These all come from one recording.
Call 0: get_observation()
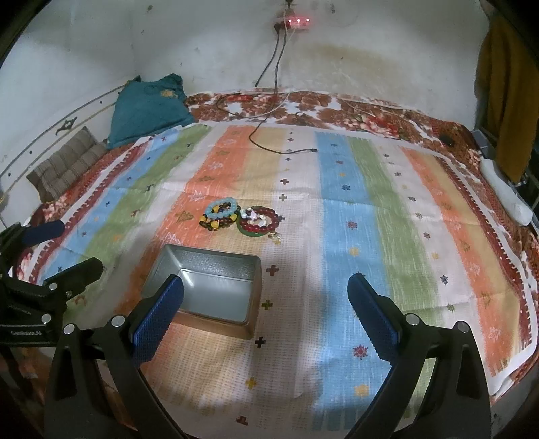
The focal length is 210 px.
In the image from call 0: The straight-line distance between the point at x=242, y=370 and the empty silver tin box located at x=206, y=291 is 126 millimeters.
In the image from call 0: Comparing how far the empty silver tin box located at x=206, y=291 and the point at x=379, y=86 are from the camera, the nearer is the empty silver tin box located at x=206, y=291.
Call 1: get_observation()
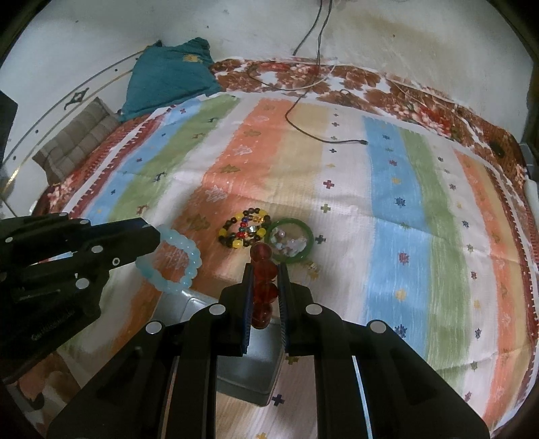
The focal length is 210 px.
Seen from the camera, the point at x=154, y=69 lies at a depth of 610 millimeters.
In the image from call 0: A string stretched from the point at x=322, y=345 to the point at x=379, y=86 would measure 1097 millimeters.
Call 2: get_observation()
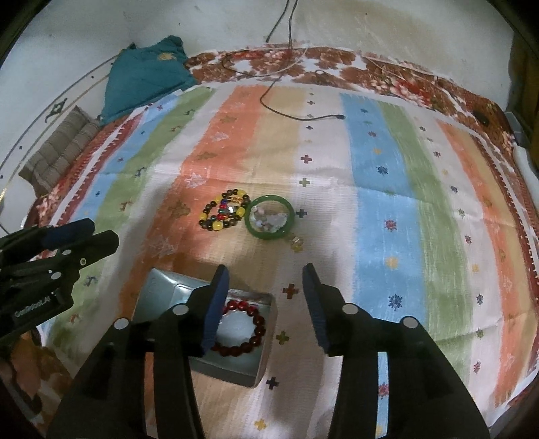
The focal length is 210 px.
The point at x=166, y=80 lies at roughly 569 millimeters from the camera.
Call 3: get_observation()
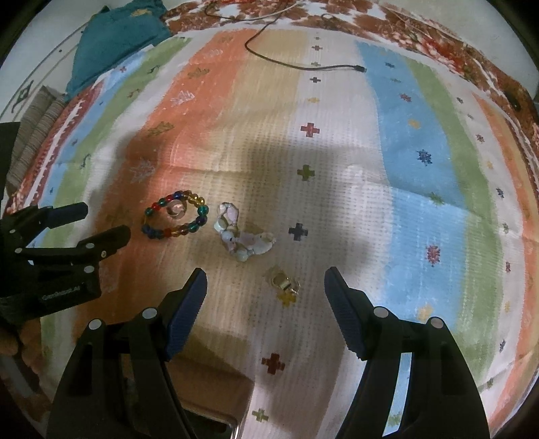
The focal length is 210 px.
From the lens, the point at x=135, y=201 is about 194 millimeters away.
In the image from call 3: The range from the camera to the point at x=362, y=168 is 181 millimeters.
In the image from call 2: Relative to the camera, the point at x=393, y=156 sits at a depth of 344 millimeters.
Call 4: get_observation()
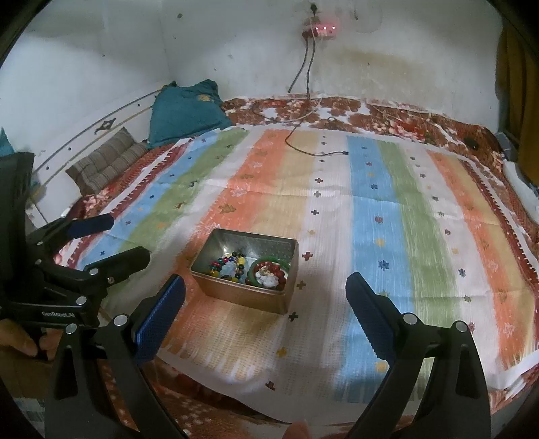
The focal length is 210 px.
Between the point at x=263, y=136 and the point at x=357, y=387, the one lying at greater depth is the point at x=263, y=136.
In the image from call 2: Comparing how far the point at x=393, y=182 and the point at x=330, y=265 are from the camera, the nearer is the point at x=330, y=265.
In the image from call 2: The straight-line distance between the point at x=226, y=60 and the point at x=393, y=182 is 809 millimeters.
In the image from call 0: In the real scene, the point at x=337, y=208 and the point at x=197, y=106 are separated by 854 millimeters, point to point.
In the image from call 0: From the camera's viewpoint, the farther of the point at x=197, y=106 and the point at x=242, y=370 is the point at x=197, y=106.
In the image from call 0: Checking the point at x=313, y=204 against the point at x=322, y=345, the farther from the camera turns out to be the point at x=313, y=204.
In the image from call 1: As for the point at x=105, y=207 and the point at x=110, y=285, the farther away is the point at x=105, y=207.
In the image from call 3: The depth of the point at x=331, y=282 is 105 millimeters.
